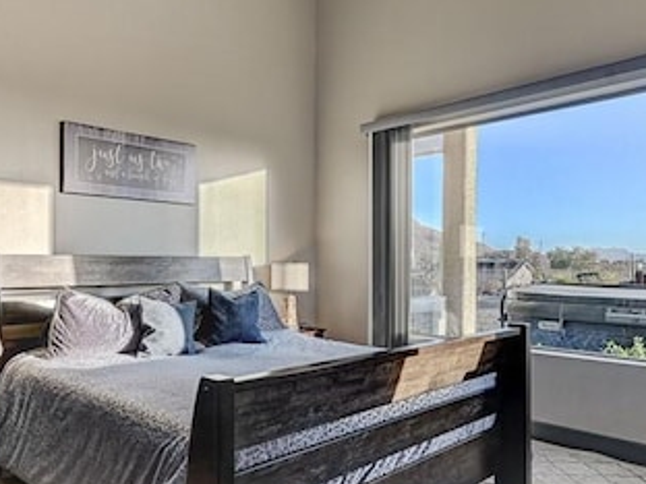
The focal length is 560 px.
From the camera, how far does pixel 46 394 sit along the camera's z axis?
255 centimetres

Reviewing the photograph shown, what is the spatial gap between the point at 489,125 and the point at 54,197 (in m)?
3.33

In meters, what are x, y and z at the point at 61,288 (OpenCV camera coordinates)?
(-1.71, 0.31, 3.46)

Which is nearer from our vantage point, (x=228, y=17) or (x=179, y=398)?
(x=179, y=398)

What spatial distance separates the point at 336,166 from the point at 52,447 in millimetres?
3661

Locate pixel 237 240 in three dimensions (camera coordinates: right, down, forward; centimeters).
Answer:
(-77, 0, 479)

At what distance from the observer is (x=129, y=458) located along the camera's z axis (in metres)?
1.95

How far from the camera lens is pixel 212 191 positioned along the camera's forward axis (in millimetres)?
4575

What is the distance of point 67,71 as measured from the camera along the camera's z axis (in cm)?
366

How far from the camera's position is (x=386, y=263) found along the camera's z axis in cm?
503

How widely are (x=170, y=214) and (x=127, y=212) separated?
0.37 metres

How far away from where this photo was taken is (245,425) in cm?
166

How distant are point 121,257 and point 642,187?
11.7ft

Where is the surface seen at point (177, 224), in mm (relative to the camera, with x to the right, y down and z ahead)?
(-1167, -133, 4298)

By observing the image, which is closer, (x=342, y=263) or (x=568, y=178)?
(x=568, y=178)

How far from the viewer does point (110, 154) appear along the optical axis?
3.87 m

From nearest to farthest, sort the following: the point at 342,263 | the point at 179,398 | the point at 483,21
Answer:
the point at 179,398 < the point at 483,21 < the point at 342,263

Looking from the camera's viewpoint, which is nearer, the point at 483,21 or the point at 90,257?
the point at 90,257

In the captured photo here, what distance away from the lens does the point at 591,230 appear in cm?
413

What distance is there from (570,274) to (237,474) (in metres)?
3.33

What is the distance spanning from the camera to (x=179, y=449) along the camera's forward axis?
177cm

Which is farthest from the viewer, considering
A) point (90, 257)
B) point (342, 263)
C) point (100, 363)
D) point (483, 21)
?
point (342, 263)

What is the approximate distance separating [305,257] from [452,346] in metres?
2.94
